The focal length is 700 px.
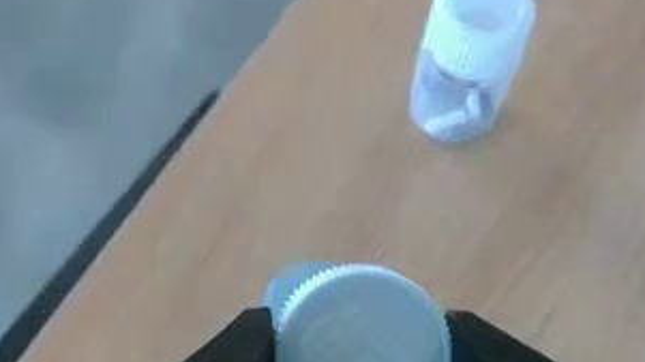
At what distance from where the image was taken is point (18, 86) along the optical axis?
54.80 inches

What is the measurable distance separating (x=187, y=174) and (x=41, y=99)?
4.070ft

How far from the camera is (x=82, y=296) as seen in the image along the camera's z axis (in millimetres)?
239

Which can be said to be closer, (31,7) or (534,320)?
(534,320)

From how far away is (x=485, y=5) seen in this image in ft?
0.713

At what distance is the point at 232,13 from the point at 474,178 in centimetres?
127.1

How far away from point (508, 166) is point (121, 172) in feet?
3.725

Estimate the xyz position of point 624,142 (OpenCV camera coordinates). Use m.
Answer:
(0.112, -0.014, 0.260)

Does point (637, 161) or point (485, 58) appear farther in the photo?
point (637, 161)

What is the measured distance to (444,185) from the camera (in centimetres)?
25.4

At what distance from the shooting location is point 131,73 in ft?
4.579

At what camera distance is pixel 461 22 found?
21.5cm

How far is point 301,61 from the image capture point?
0.276 metres

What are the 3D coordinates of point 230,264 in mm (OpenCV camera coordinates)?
(-33, 30, 243)

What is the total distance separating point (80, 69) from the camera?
140.4 cm

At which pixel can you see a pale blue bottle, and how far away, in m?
(358, 358), 0.094 m

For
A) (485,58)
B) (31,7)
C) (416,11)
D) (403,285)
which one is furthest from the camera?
(31,7)

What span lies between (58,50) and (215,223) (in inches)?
51.60
